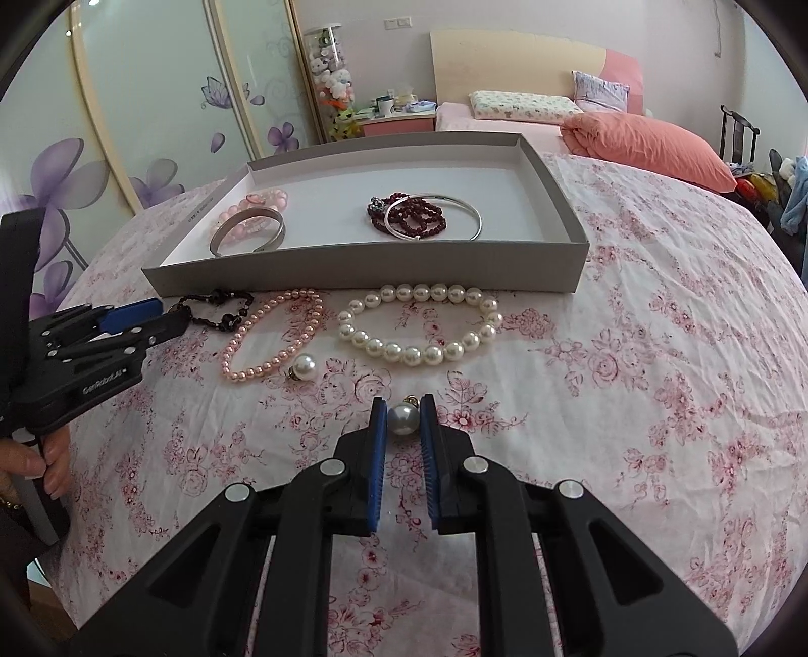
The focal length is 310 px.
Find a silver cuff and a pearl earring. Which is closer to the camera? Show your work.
Silver cuff: pixel (276, 240), depth ≈ 22.1 cm
Pearl earring: pixel (402, 418), depth ≈ 11.8 cm
Compare the depths: 11.8 < 22.1
Closer: pearl earring
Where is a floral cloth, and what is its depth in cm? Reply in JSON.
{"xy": [657, 384], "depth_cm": 11.4}
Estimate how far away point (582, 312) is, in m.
0.150
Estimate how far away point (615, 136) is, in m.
0.713
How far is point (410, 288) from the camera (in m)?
0.168
